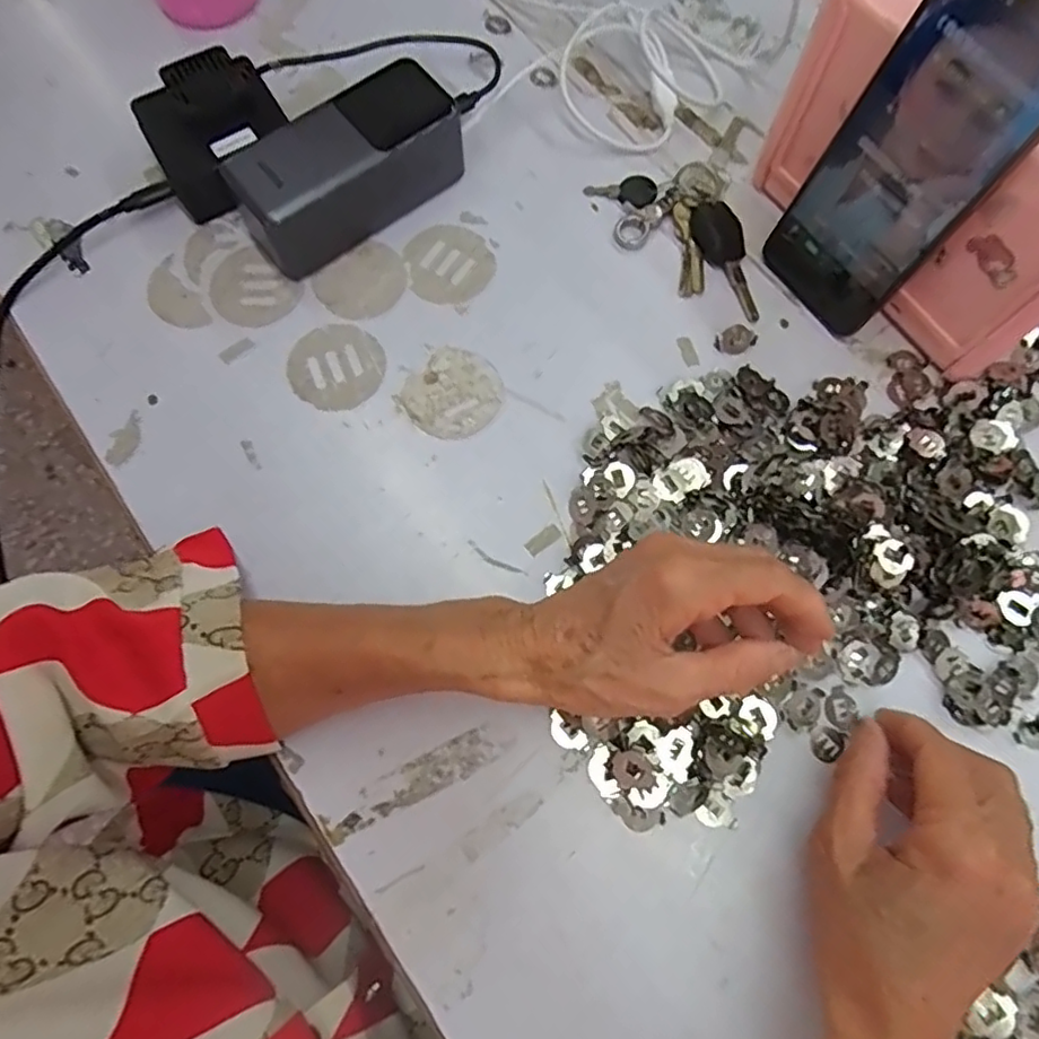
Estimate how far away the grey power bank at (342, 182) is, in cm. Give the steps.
Edge pixels: (246, 227), (456, 106)
Physical size ≈ 14.1 cm
Apparent size = sqrt((456 - 246)^2 + (227 - 106)^2) = 242 px
Focal length ≈ 670 px
Depth = focal length * physical size / apparent size = 670 * 14.1 / 242 = 39.0 cm
